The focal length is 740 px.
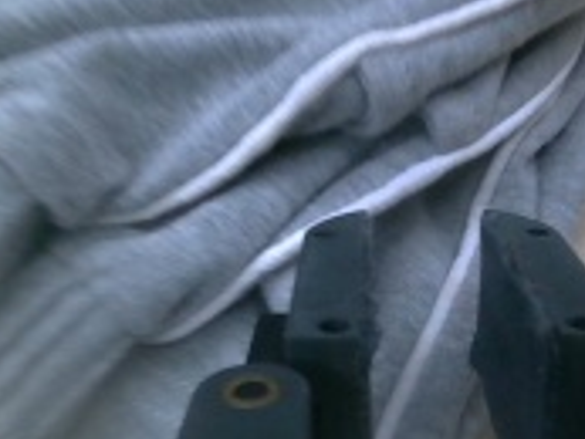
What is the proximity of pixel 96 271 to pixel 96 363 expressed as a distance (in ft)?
0.043

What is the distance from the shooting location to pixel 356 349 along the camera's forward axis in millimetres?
71

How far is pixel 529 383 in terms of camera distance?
75mm

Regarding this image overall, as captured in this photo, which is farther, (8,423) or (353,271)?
(8,423)

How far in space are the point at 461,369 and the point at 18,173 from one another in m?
0.066

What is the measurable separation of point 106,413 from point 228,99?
0.050m

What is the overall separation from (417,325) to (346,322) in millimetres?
26

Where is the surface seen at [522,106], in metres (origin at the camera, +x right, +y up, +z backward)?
(0.039, 0.019, -0.121)

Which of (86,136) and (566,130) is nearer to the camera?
(86,136)

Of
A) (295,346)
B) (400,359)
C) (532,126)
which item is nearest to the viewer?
(295,346)

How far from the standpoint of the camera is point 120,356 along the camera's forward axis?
0.111m

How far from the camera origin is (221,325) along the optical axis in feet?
0.348

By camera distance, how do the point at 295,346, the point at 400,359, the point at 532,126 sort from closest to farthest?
the point at 295,346
the point at 400,359
the point at 532,126

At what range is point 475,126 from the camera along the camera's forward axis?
115 mm

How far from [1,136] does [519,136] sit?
7.5cm

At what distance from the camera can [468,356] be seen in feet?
0.317

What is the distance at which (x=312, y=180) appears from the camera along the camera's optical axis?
0.115 meters

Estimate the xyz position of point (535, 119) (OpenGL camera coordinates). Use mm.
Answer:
(41, 17, -120)

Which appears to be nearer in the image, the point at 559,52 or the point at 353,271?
the point at 353,271

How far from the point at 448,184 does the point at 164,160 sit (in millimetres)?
43

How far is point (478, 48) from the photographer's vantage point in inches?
4.53

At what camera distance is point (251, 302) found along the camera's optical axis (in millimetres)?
109

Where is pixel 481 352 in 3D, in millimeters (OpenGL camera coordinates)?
(24, -17, -92)
